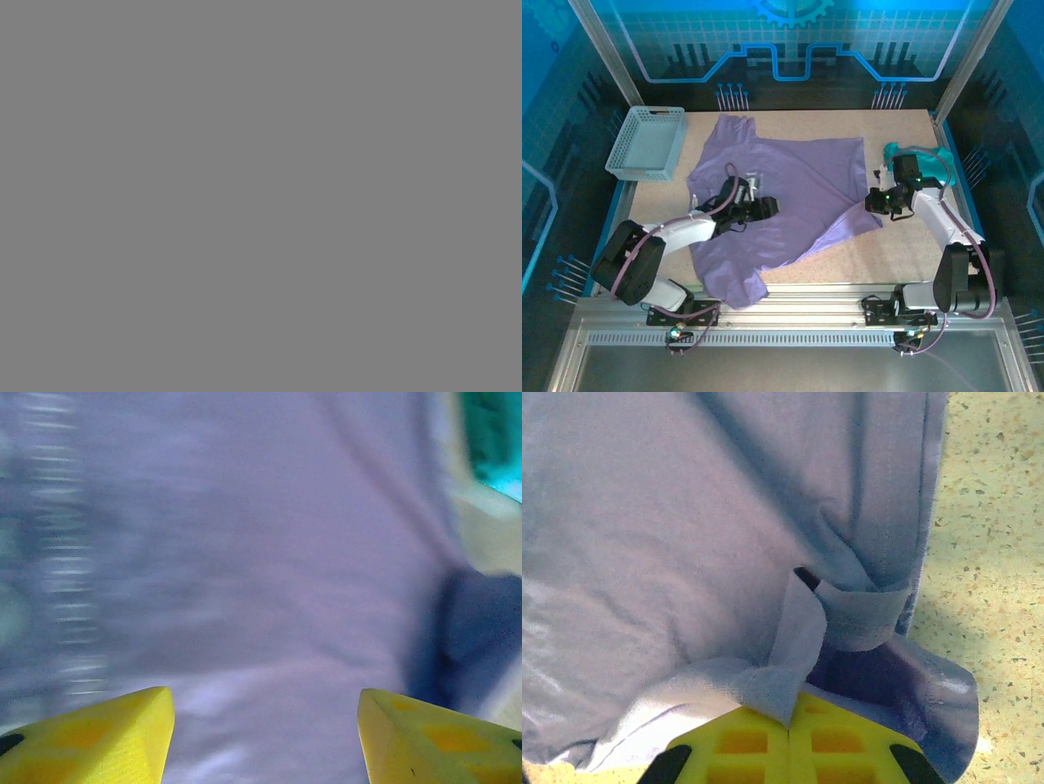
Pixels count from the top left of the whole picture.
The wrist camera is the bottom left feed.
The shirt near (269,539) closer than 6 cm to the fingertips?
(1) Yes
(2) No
(2)

